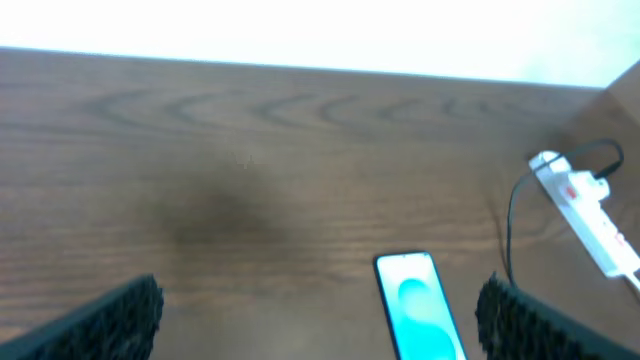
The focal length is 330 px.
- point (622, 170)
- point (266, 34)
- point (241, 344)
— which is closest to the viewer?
point (241, 344)

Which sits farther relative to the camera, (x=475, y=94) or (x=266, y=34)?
(x=475, y=94)

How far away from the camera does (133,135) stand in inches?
14.74

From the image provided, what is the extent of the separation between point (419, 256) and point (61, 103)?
0.453 m

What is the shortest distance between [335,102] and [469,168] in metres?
0.234

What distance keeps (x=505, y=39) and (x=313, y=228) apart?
0.518 m

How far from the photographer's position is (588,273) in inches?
17.87

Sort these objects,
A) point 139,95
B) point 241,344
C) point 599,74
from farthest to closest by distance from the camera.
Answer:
point 599,74
point 139,95
point 241,344

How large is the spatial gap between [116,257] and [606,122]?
95.4cm

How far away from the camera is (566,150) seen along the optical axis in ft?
2.018

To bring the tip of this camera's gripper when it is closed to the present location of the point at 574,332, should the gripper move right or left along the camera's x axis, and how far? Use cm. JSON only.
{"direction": "right", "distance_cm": 5.1}

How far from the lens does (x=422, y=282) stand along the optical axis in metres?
0.365

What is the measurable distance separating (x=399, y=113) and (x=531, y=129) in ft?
0.951

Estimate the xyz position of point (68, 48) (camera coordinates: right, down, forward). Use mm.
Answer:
(-325, -169, 411)

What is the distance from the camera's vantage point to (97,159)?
1.138 ft

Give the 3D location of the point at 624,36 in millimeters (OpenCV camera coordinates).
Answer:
(624, -298, 666)

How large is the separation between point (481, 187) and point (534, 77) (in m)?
0.398

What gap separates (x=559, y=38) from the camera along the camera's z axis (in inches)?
24.65

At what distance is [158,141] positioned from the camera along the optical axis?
37.9 centimetres

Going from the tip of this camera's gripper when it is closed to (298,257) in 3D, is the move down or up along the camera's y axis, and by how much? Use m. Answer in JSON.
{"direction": "down", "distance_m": 0.049}

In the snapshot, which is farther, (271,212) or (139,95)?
(139,95)

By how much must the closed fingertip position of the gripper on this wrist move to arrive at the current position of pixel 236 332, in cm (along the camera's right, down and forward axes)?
(-7.8, 10.5, 19.9)

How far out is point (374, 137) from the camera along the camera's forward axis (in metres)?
0.484

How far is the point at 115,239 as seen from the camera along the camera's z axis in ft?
1.011

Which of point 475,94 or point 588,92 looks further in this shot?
point 588,92

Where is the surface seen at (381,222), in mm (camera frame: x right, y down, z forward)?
(73, 52, 404)

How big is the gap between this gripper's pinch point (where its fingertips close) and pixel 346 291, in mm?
264
